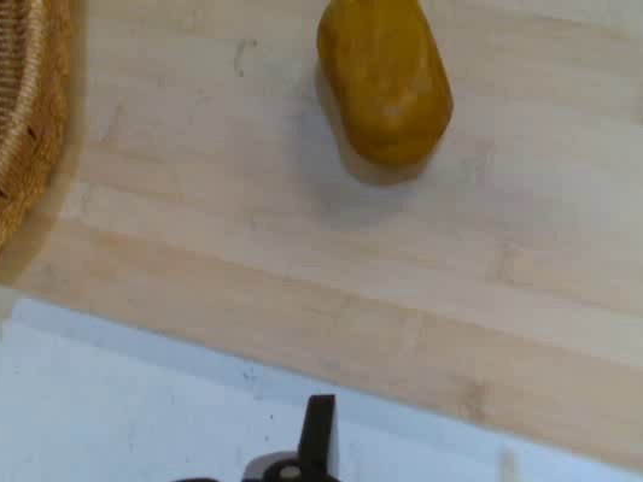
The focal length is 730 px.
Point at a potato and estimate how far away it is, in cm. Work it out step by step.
Location: (386, 82)
Edges: (332, 98), (444, 69)
Size in the image = √((444 − 332)² + (98 − 69)²) = 116 px
Actual size ≈ 5.6 cm
Depth = focal length × actual size ÷ size in the image = 730 × 5.6 ÷ 116 = 35.2 cm
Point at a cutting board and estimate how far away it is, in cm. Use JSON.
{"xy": [553, 291], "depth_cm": 37.2}
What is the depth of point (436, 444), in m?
0.368
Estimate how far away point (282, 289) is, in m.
0.393
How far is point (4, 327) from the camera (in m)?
0.414
